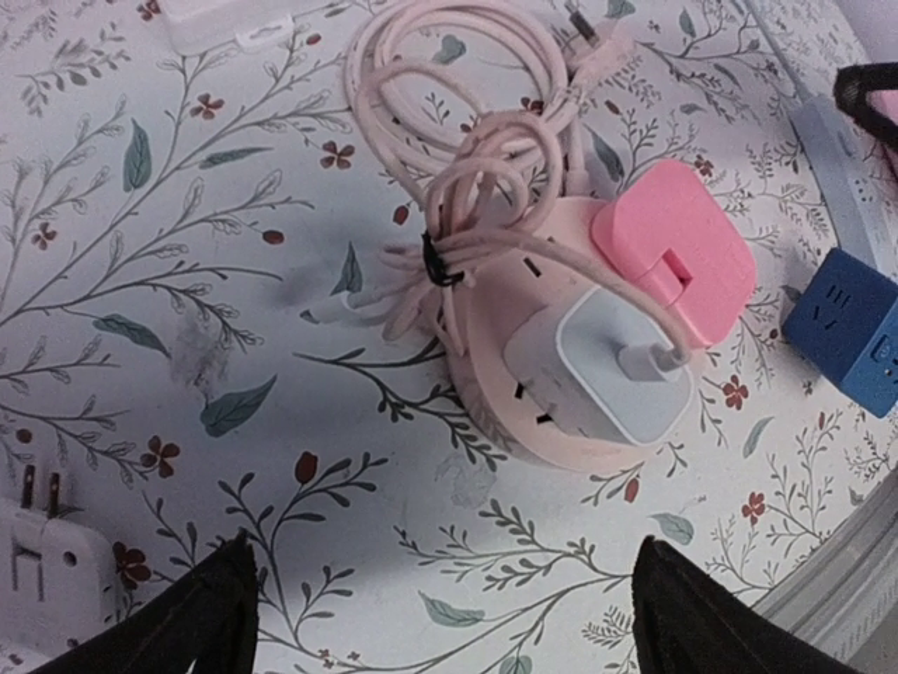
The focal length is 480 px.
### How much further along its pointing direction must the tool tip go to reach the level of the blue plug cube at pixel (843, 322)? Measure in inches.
4.0 inches

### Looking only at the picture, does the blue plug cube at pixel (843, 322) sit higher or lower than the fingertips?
higher

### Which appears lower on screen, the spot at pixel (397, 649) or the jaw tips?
the spot at pixel (397, 649)

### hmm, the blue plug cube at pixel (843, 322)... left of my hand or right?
right

